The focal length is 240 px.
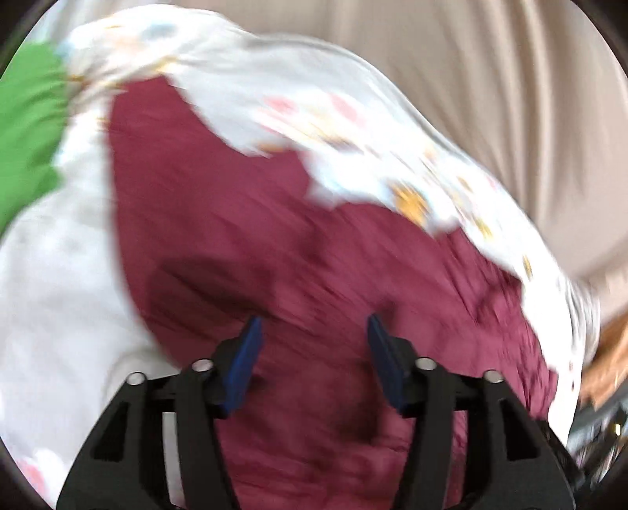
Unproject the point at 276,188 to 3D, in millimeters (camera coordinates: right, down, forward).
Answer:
(-36, -65, 228)

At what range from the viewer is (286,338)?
173mm

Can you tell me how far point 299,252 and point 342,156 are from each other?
0.590ft

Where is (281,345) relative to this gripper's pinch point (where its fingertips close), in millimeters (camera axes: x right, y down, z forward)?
(-23, 31, 39)

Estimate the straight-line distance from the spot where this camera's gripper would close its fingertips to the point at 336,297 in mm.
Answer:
68

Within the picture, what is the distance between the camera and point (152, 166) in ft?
0.67

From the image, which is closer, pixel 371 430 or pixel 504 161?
pixel 371 430

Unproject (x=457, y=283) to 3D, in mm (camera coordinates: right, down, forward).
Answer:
(176, 34, 260)

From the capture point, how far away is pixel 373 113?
0.38 metres

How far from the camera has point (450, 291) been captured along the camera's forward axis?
0.25 m

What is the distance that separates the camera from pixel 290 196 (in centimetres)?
23.0

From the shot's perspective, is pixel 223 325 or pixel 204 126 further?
pixel 204 126

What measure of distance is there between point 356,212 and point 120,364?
0.852ft

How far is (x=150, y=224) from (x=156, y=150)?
101 millimetres

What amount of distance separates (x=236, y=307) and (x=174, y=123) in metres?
0.25

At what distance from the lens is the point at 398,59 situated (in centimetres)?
34.1

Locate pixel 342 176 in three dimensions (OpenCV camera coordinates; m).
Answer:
(0.037, -0.102, 0.300)

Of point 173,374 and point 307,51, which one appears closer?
point 173,374

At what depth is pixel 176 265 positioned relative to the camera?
176 millimetres

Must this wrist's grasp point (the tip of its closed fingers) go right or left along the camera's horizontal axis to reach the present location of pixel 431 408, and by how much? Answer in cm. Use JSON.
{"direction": "right", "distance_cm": 3.5}

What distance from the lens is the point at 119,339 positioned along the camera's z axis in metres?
0.14

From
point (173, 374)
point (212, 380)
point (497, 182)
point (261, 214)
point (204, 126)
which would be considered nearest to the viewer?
point (212, 380)

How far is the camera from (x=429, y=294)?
0.774 ft

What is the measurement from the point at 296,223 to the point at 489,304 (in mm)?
283

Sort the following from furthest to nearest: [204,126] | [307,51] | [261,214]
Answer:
1. [307,51]
2. [204,126]
3. [261,214]

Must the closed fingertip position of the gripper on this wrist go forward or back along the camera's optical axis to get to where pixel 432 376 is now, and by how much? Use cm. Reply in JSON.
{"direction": "back", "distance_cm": 6.3}

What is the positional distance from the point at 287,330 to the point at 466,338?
0.21m
